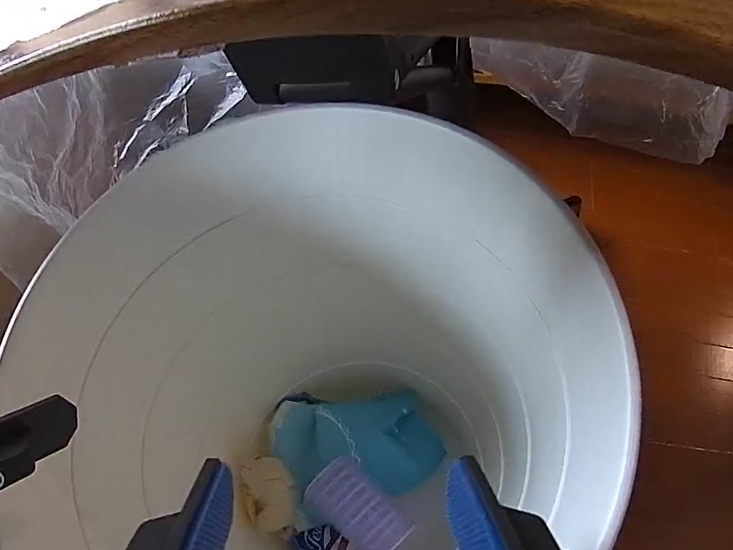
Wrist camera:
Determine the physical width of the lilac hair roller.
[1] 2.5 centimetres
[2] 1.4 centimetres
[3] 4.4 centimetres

3

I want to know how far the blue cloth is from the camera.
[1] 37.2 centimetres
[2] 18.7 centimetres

1

